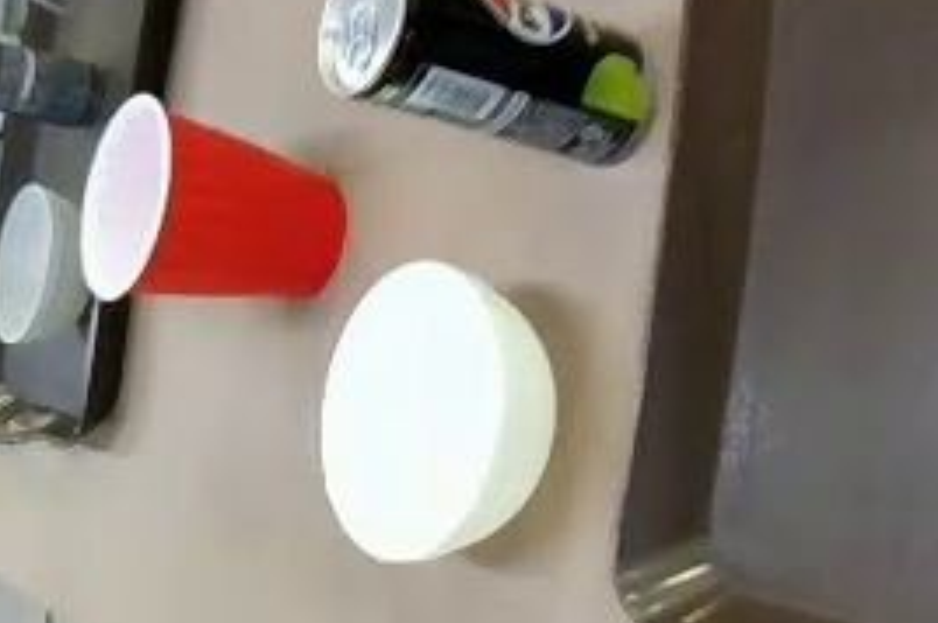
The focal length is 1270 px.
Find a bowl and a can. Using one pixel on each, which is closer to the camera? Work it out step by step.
Bowl: pixel (442, 411), depth ≈ 45.9 cm
Can: pixel (481, 50), depth ≈ 40.0 cm
Depths: 40.0 < 45.9
Closer to the camera: can
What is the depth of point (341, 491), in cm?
50.3
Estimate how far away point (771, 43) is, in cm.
38.8
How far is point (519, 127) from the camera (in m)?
0.43
